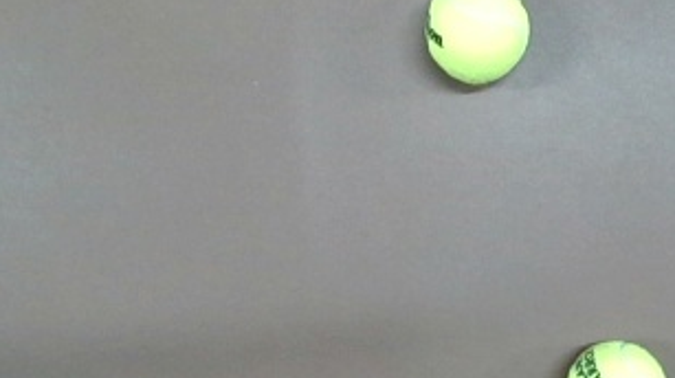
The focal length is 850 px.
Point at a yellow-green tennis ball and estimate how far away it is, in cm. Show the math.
Position in the image: (478, 20)
Endpoints: (430, 52), (522, 6)
Size in pixels = sqrt((522 - 430)**2 + (52 - 6)**2) = 103 px
Real size ~ 6.5 cm
Distance = focal length * real size / size in pixels = 850 * 6.5 / 103 = 53.6 cm
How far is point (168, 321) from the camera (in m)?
0.614
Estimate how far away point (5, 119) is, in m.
0.593
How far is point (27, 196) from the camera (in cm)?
60.1
